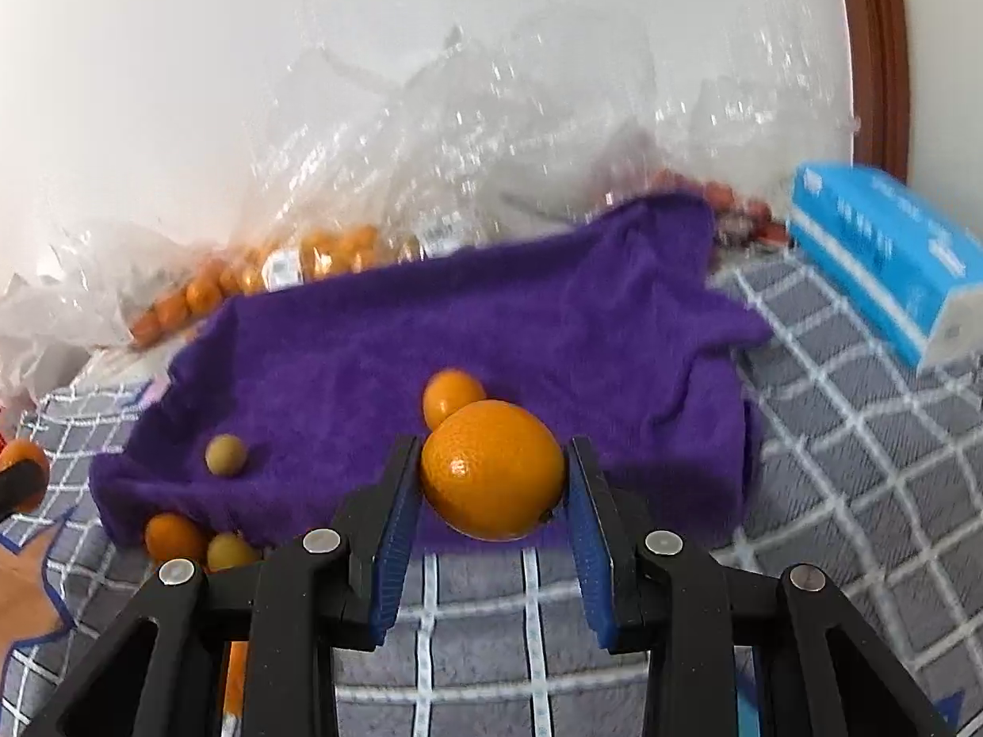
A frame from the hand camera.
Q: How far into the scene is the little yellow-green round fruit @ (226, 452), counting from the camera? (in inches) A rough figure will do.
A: 9 inches
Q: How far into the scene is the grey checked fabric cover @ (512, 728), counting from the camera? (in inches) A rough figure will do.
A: 5 inches
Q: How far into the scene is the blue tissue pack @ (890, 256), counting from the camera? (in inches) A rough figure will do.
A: 8 inches
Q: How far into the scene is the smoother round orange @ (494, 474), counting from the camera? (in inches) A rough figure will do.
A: 4 inches
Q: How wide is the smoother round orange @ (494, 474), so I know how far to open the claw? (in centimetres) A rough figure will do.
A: 3 centimetres
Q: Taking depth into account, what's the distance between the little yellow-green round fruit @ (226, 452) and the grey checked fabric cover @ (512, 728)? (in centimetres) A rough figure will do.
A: 20 centimetres
